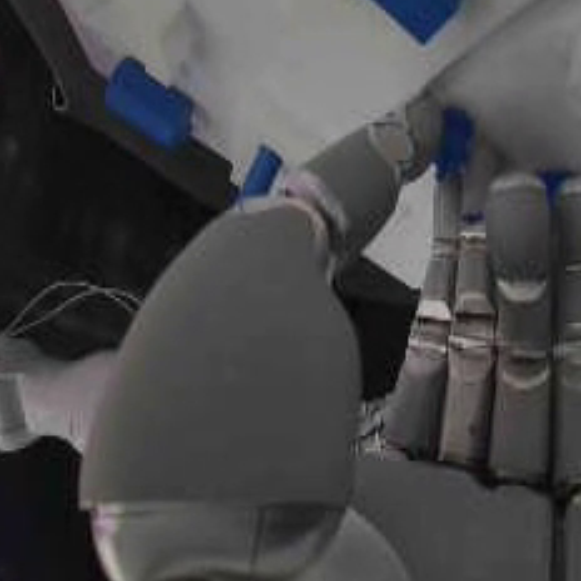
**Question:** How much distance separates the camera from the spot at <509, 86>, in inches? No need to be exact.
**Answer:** 3 inches

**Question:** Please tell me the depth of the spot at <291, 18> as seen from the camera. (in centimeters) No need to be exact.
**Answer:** 10 centimeters

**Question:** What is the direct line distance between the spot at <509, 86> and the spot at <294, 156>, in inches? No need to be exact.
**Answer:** 5 inches

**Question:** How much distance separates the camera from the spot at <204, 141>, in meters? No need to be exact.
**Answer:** 0.30 meters

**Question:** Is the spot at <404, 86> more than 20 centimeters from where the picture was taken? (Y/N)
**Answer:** N

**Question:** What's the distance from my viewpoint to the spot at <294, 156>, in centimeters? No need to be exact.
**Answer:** 19 centimeters

